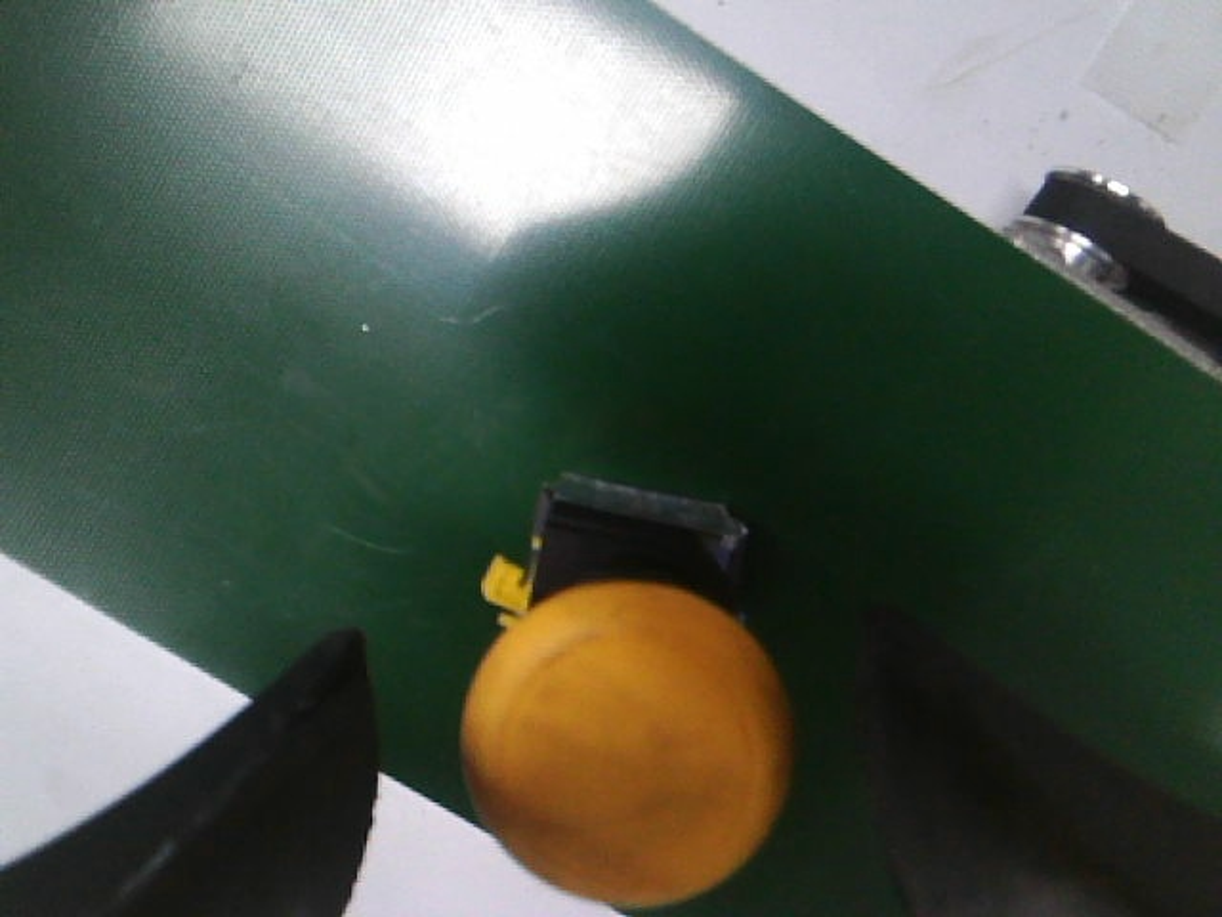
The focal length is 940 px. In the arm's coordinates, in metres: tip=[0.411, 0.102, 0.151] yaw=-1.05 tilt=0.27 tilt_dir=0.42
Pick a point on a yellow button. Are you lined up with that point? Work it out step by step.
Yellow button: pixel (631, 734)
Spot straight below the gripper: (628, 694)
Gap right in the picture ≈ 0.000 m
Gap up in the picture ≈ -0.001 m
Picture right, in the arm's axes = (cos(yaw), sin(yaw)) = (cos(-1.05), sin(-1.05)) = (0.498, -0.867)
Picture up, in the arm's axes = (-sin(yaw), cos(yaw)) = (0.867, 0.498)
Move = gap right × picture right + gap up × picture up = 0.000 × (0.498, -0.867) + (-0.001) × (0.867, 0.498) = (-0.001, 0.000) m
Goal = tip + move = (0.411, 0.102) + (-0.001, 0.000) = (0.410, 0.102) m
Distance to move = √((-0.001)² + 0.000²) = 0.001 m
Lined up (within 0.02 m)? 0.001 < 0.02, so yes
